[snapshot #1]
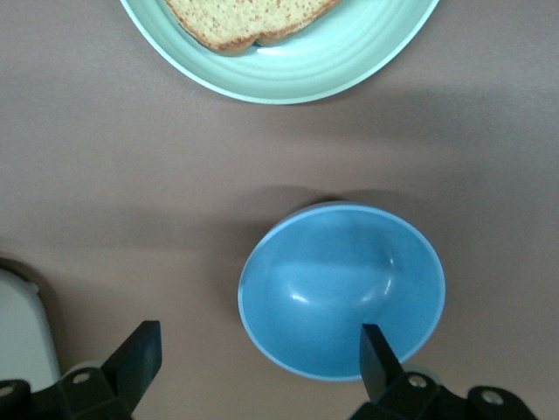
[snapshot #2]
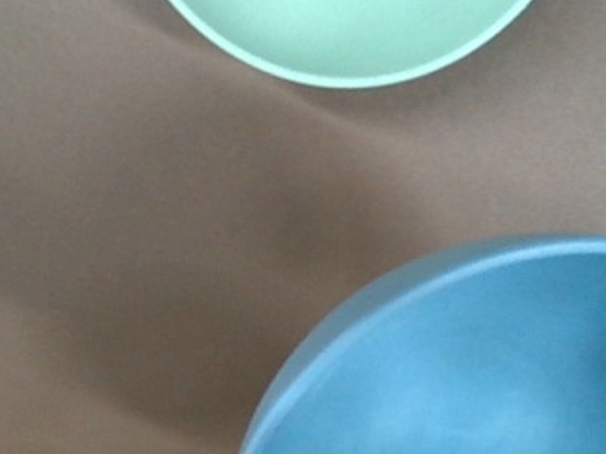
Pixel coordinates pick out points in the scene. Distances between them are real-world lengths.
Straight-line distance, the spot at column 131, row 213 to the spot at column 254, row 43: 8.8 centimetres.
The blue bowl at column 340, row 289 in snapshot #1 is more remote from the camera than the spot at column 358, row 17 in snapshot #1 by 6.6 centimetres.
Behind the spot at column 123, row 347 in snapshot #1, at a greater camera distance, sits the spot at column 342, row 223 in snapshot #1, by 13.1 centimetres.
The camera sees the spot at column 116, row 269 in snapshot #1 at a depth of 28.4 centimetres.
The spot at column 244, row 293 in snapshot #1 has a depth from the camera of 22.8 centimetres.
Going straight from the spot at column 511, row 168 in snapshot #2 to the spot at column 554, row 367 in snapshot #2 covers 11.4 centimetres.
